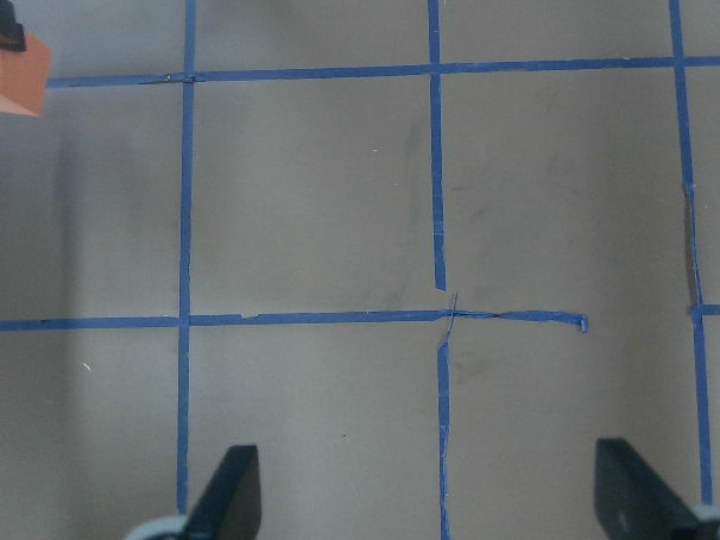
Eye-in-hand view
Input: How deep is the orange block relative to the fingertips, in the gripper's pointing direction? Use a full sentence.
Output: The gripper's remaining advance to be level with the orange block is 27.8 cm.
Input: Along the tool's up/down axis, how far is the orange block from the gripper's pointing line? Use a full sentence.
Output: The vertical component of the orange block's offset from the gripper axis, in the wrist image, is 17.3 cm up.
Input: For the next grasp on the orange block, shift left or shift right? Use a full sentence.
Output: With the gripper as reference, the orange block sits to the left.
